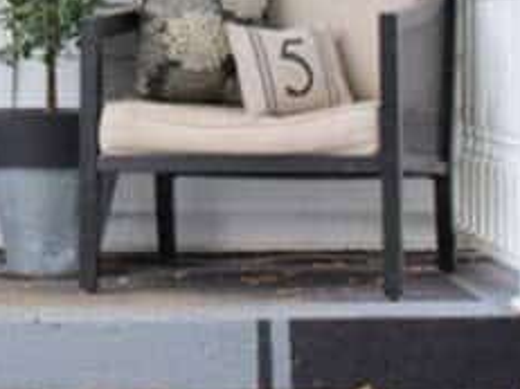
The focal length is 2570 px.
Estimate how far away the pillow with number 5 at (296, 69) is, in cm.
539.1
